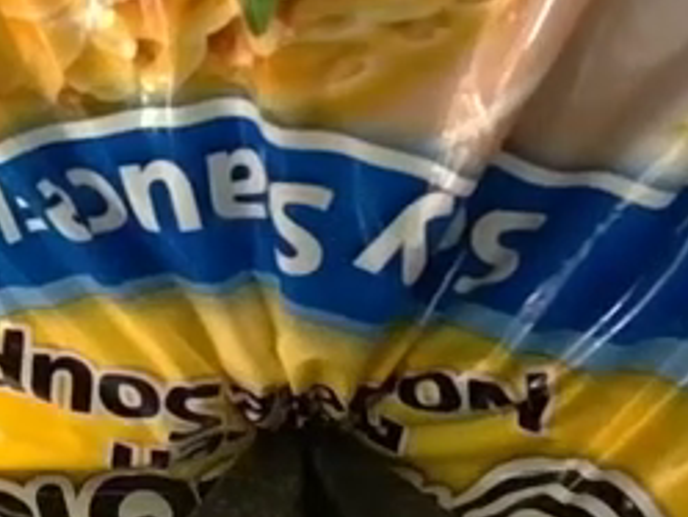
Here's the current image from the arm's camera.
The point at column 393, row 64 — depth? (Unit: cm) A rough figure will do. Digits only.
9
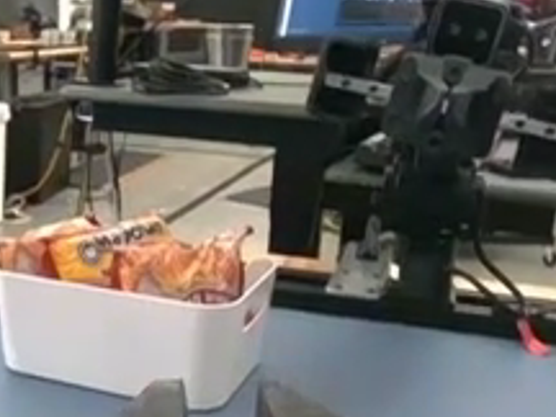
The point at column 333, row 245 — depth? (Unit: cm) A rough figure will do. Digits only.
120
